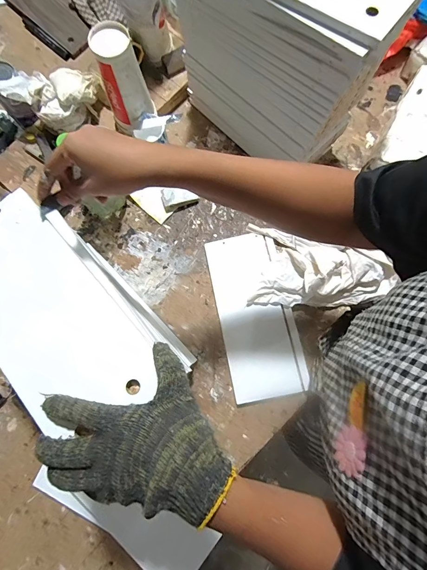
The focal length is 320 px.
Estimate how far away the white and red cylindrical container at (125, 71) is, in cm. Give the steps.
Endpoints: (100, 22), (137, 128)
Actual size ≈ 18.9 cm
Size in the image = √((137 - 100)² + (128 - 22)²) = 112 px
Distance = focal length × actual size / size in the image = 320 × 18.9 / 112 = 54.0 cm
